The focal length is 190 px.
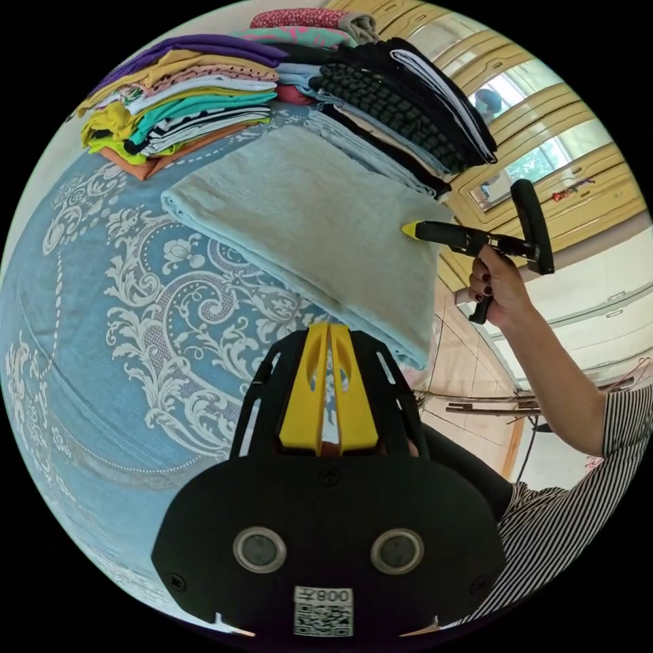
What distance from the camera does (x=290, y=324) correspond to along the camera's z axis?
253 mm

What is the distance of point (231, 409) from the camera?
205mm

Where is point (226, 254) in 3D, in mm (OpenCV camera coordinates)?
(-141, -109, 231)

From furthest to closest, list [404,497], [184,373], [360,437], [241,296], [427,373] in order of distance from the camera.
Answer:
[427,373] > [241,296] > [184,373] > [360,437] > [404,497]

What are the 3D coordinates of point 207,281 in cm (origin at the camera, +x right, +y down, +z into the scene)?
(-15.9, -6.6, 21.6)

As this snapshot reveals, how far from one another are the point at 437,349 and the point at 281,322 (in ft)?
4.481

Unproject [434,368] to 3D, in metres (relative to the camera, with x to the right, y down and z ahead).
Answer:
(0.769, 0.257, 1.252)

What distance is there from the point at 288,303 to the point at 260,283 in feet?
0.157

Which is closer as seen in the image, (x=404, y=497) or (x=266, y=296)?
(x=404, y=497)

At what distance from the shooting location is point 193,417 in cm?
18.4

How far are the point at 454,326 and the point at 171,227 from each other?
182.1 centimetres

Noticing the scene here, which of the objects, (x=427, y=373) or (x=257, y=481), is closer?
(x=257, y=481)

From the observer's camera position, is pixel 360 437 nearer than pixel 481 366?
Yes

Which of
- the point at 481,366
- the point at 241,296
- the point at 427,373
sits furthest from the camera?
the point at 481,366

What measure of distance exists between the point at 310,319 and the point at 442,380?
55.24 inches

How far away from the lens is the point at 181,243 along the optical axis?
0.669 feet

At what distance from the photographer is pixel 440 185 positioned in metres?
0.340

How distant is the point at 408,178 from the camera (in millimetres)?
363

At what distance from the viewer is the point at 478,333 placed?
1.674 m

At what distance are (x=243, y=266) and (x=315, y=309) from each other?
11.8cm

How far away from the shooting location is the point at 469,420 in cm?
143.6

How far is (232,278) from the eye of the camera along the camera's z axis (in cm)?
23.1

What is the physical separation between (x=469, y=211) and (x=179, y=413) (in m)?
1.530
